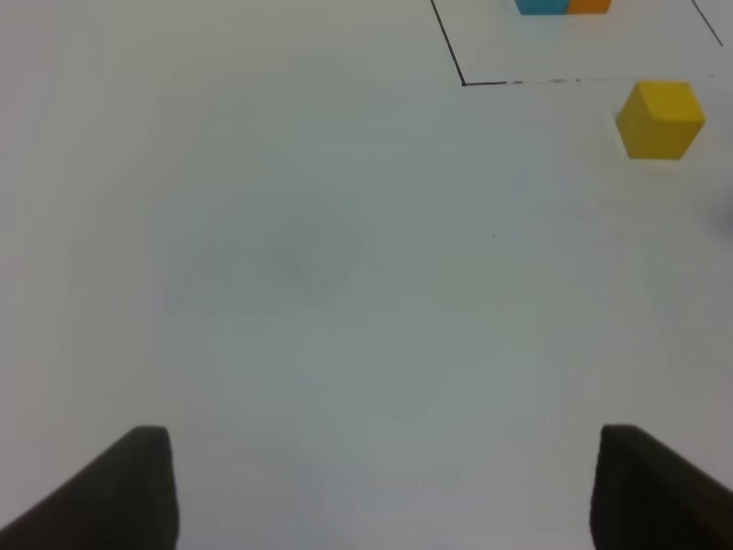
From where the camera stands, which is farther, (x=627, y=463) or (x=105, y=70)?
(x=105, y=70)

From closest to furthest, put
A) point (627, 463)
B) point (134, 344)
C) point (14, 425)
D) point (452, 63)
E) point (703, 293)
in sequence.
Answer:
point (627, 463) < point (14, 425) < point (134, 344) < point (703, 293) < point (452, 63)

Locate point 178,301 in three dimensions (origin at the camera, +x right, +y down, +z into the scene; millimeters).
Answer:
(-107, 12, 385)

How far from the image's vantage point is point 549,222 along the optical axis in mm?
456

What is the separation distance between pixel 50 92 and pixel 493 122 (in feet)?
1.00

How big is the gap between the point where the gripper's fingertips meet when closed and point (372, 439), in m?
0.23

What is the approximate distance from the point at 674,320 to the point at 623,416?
0.08 metres

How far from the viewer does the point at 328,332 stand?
38.6 centimetres

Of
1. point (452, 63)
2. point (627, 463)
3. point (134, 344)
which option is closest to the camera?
point (627, 463)

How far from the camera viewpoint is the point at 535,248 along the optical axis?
0.44 metres

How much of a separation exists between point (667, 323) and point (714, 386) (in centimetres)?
4.4

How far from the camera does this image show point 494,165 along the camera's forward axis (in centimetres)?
48.1

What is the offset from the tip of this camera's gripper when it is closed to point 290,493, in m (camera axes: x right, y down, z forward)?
(-0.043, 0.072, 0.208)

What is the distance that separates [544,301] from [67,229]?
0.28 metres

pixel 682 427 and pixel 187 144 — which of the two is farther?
pixel 187 144

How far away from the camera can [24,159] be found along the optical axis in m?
0.43

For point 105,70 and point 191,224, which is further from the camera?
point 105,70

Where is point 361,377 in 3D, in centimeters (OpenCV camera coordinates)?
(-0.6, 5.3, 37.2)

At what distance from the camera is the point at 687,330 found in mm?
418

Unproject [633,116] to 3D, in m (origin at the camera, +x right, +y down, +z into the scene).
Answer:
(0.186, -0.116, 0.499)

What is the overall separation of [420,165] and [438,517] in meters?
0.23

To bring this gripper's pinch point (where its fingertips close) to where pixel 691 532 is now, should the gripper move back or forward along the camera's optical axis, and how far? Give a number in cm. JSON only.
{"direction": "back", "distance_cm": 3.2}

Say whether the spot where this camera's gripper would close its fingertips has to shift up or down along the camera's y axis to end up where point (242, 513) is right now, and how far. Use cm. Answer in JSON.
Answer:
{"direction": "down", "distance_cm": 7.8}

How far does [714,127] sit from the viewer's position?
534 mm

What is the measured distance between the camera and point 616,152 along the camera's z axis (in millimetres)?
504

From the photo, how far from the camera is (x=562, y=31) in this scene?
0.58 metres

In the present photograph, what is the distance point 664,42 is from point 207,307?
17.70 inches
